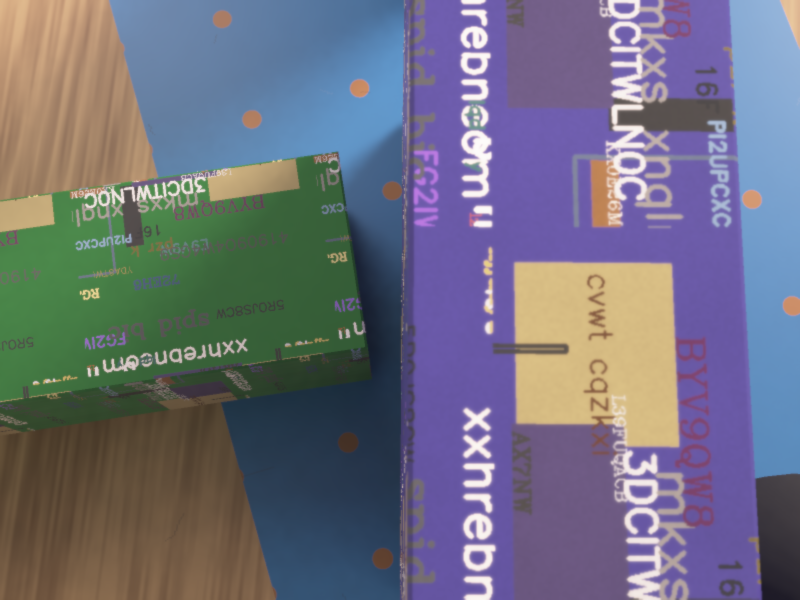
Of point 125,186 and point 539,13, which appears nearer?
point 539,13

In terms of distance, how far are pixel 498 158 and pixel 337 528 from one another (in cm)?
30.0

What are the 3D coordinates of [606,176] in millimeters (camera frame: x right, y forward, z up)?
(32, 186, 19)

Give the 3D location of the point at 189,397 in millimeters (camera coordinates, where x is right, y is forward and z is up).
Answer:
(-78, 447, -36)

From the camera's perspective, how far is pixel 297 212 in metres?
0.413

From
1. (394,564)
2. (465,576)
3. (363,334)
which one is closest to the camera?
(465,576)

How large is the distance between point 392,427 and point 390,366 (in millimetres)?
24

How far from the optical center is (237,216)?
41.2 centimetres

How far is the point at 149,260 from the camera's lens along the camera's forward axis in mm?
409

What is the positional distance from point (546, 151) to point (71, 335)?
0.257m

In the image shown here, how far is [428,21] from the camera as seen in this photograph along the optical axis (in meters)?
0.191

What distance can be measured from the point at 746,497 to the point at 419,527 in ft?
0.157

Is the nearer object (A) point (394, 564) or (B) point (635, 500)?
(B) point (635, 500)

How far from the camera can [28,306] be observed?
1.330ft

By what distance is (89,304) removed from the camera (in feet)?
1.331

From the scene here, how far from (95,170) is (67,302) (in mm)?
102

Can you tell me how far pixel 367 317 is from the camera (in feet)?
1.573

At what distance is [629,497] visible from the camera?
0.176 meters

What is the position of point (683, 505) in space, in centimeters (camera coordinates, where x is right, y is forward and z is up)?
(4.1, 17.6, -3.0)

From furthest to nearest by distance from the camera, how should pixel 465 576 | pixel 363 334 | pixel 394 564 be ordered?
pixel 394 564 > pixel 363 334 > pixel 465 576

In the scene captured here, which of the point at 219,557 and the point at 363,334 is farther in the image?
the point at 219,557

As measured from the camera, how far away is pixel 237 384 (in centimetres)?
43.4

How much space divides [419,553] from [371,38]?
361 millimetres
